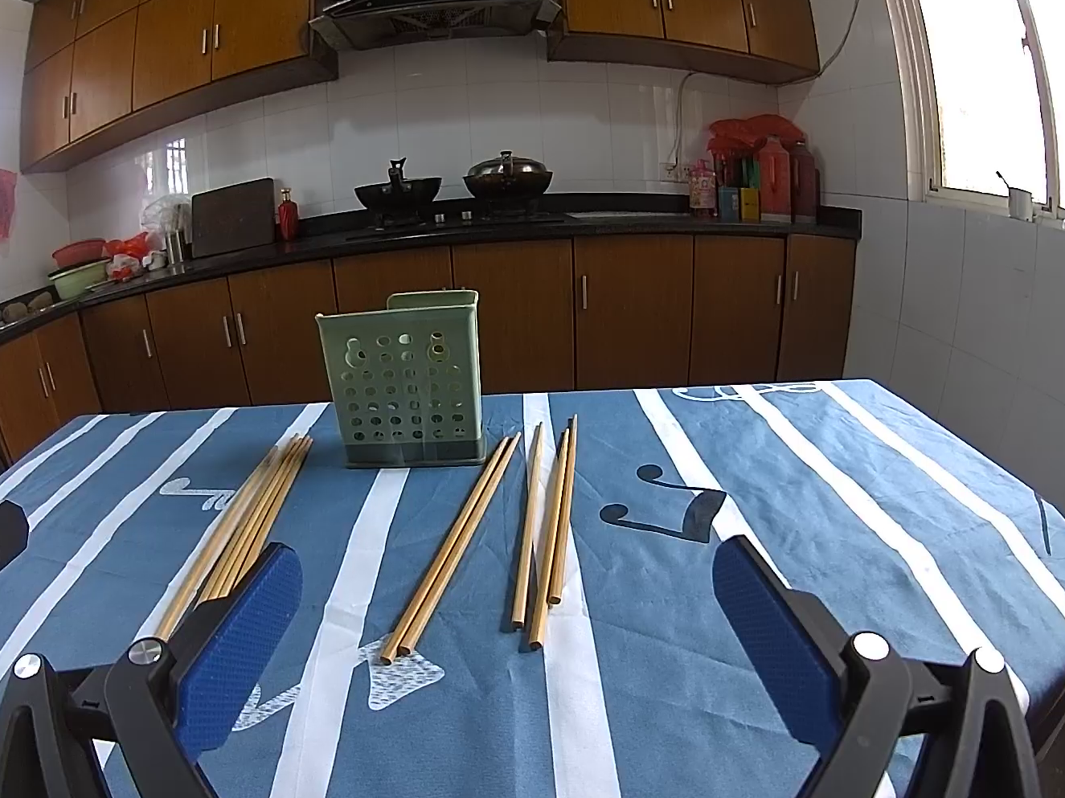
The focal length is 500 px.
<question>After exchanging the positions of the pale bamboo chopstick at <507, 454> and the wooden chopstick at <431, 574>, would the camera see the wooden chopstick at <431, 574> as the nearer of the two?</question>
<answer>no</answer>
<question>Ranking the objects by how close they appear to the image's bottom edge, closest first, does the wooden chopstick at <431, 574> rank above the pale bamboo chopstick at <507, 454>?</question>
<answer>yes</answer>
